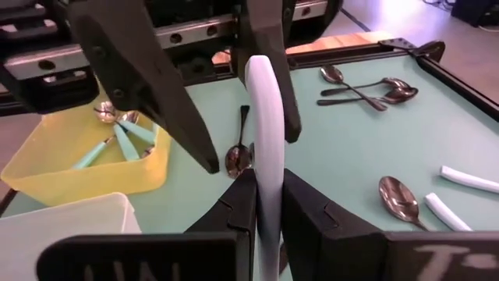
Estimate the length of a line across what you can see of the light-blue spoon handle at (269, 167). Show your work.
Real size ≈ 1.1 cm
Edges: (253, 169), (284, 166)
Size in pixels = sqrt((284 - 253)^2 + (169 - 166)^2) = 31 px
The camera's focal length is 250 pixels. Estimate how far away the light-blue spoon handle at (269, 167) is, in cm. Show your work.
Depth = focal length * real size / size in pixels = 250 * 1.1 / 31 = 8.9 cm
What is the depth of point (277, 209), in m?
0.090
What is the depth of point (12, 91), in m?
0.116
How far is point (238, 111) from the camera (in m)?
0.465
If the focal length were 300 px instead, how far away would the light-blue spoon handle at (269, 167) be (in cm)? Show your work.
Depth = focal length * real size / size in pixels = 300 * 1.1 / 31 = 10.6 cm
